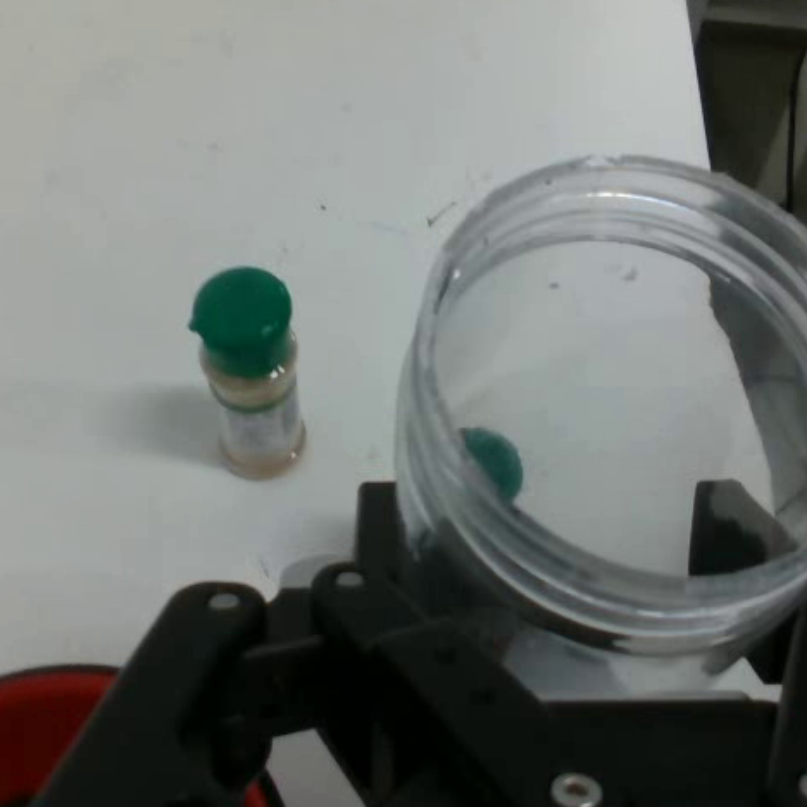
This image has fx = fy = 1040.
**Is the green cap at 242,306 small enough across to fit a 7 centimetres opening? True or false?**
true

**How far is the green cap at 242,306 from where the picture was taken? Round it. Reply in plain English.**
Looks like 38 centimetres.

